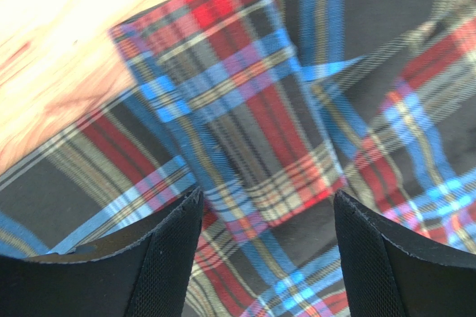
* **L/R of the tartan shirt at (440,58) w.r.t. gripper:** Right.
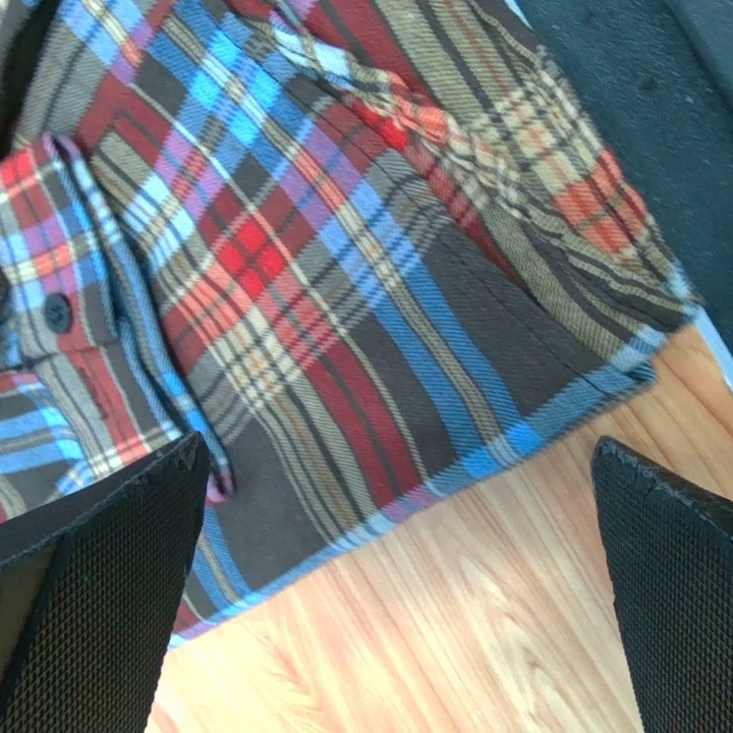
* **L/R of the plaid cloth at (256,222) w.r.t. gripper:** Left.
